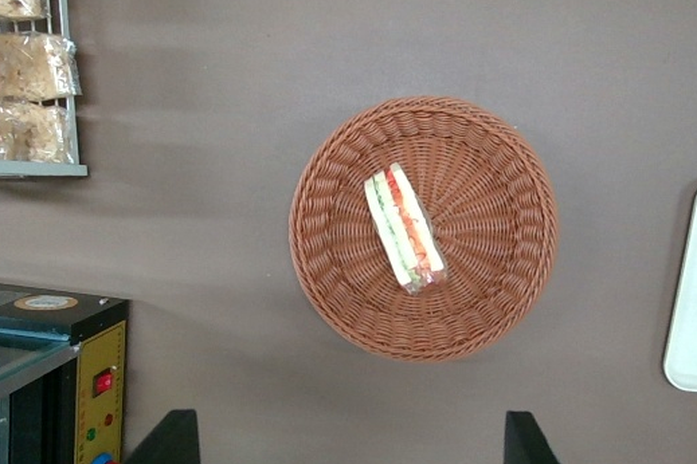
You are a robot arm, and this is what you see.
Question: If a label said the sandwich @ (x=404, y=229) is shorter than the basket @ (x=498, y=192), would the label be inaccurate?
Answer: No

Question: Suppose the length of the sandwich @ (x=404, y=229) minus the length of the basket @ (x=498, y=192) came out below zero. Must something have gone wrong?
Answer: No

